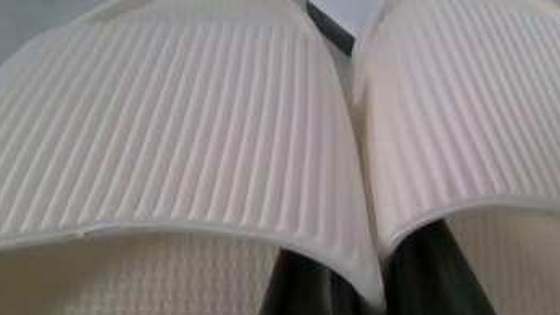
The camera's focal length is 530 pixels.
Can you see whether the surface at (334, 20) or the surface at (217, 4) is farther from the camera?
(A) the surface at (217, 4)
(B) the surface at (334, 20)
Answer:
(B)
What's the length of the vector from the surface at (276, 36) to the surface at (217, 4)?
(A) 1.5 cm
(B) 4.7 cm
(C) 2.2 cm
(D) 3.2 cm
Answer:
(D)
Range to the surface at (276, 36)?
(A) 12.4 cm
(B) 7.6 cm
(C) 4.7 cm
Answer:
(A)
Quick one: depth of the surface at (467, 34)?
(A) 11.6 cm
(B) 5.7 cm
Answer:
(A)
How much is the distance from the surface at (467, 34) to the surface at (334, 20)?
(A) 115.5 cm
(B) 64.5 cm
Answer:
(A)
